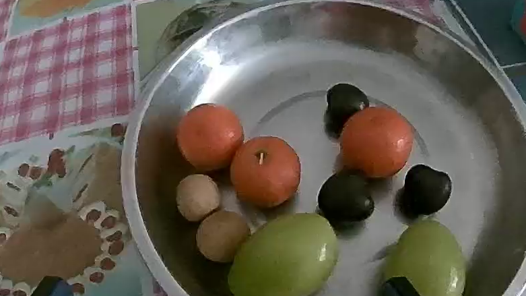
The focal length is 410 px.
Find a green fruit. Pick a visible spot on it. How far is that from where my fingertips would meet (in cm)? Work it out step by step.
Where the fingertips would meet: pixel (225, 282), depth ~ 12.9 cm
Green fruit: pixel (289, 257), depth ~ 17.3 cm
Ahead = object depth - fingertip depth = 17.3 - 12.9 = 4.4 cm
Right of the fingertips ~ 2.8 cm
Down from the fingertips ~ 0.1 cm
Distance = sqrt(ahead**2 + right**2 + down**2) = sqrt(4.4**2 + 2.8**2 + 0.1**2) = 5.2 cm
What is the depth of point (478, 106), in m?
0.215
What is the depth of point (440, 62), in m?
0.232
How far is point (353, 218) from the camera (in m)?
0.194
